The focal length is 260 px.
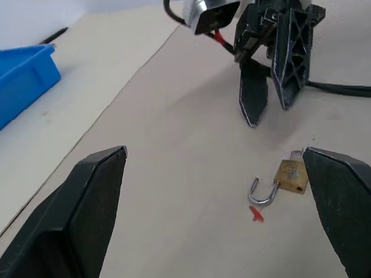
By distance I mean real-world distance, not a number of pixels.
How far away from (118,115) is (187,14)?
0.17 m

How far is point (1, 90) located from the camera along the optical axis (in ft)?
1.35

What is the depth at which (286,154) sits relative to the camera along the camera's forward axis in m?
0.23

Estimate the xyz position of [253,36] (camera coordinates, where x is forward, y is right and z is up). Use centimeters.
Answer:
(22.0, 5.7, 8.7)

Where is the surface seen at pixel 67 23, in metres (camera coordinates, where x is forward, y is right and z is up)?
(0.815, -0.361, 0.356)

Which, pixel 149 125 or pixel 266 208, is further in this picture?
pixel 149 125

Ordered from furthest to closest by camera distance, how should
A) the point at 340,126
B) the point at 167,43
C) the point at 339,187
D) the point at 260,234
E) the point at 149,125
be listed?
1. the point at 167,43
2. the point at 149,125
3. the point at 340,126
4. the point at 260,234
5. the point at 339,187

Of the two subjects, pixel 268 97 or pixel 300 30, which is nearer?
pixel 300 30

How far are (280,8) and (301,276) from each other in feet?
0.62

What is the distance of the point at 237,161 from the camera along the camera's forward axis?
0.23 metres

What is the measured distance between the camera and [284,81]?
0.19 metres

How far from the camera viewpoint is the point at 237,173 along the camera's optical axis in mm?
226

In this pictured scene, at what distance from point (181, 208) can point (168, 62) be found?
0.941 feet

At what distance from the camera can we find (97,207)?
0.07 metres

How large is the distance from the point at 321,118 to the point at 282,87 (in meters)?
0.08

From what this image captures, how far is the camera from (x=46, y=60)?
479mm

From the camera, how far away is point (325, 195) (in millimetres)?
87

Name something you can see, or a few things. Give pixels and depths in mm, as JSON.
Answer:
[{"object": "padlock", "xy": [291, 175], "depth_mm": 204}]
